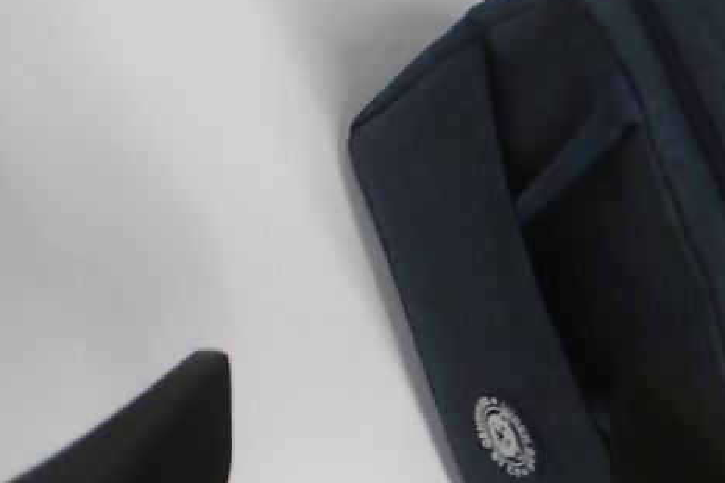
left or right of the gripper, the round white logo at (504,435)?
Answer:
right
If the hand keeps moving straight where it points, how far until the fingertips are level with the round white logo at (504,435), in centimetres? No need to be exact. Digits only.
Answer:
16
